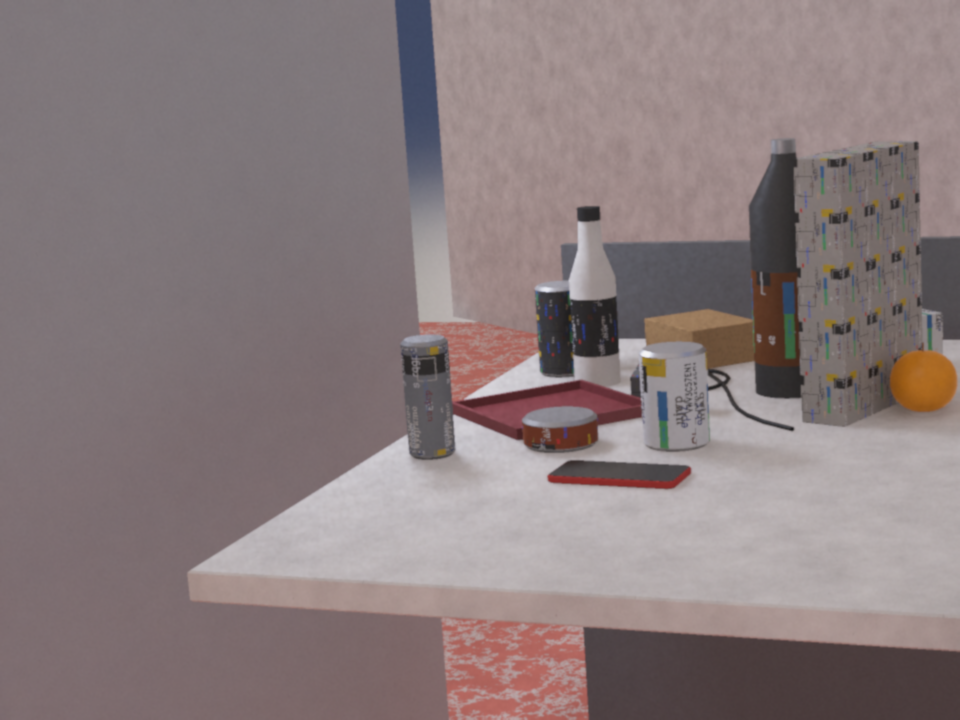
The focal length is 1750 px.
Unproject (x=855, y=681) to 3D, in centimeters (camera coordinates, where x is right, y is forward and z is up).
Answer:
(56.4, 262.0, -48.3)

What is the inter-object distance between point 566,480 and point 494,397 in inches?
15.52

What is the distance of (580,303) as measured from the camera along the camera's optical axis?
2244mm

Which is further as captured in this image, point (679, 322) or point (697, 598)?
point (679, 322)

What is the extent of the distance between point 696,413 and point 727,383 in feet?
1.08

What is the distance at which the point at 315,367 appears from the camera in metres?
2.37

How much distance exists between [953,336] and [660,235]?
3527 millimetres

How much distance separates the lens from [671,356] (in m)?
1.89

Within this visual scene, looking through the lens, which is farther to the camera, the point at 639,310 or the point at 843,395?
the point at 639,310

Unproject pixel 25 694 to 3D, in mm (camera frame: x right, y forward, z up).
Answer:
(-459, 1764, -338)

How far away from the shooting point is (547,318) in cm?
232.0

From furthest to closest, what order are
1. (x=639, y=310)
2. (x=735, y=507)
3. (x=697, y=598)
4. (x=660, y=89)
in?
1. (x=660, y=89)
2. (x=639, y=310)
3. (x=735, y=507)
4. (x=697, y=598)

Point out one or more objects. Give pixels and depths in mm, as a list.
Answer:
- can (554, 329): 2319 mm
- bottle (594, 305): 2238 mm

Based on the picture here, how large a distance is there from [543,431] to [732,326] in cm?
49.1

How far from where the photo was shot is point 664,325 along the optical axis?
2.37 m

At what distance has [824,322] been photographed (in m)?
1.96

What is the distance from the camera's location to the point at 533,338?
21.777ft

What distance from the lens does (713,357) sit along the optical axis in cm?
232.6
